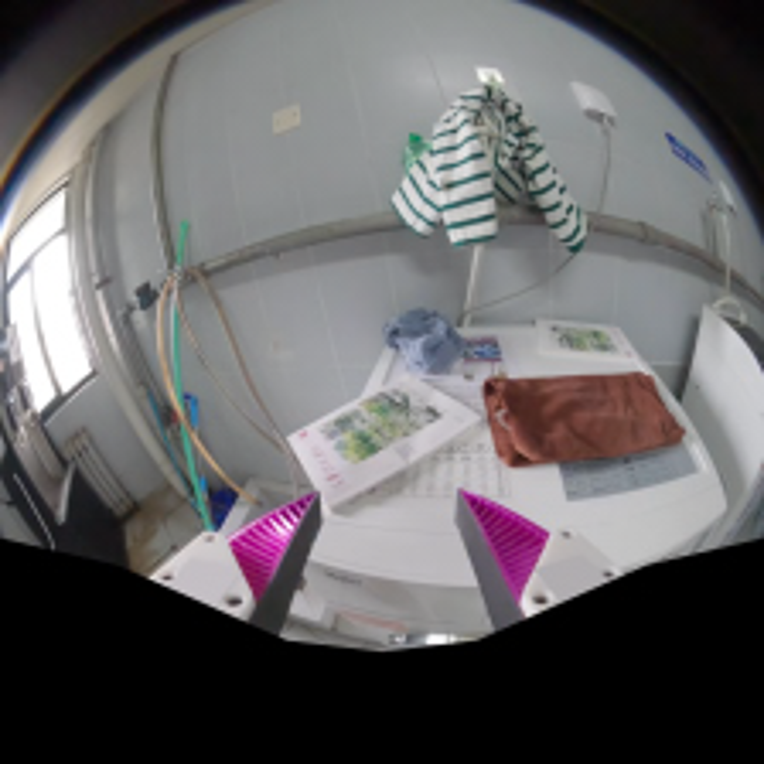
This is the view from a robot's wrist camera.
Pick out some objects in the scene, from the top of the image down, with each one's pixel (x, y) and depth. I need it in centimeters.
1. striped shirt: [455, 185], 39.3 cm
2. metal pipe: [373, 223], 57.0 cm
3. blue crumpled cloth: [421, 335], 61.0 cm
4. brown folded cloth: [574, 417], 34.2 cm

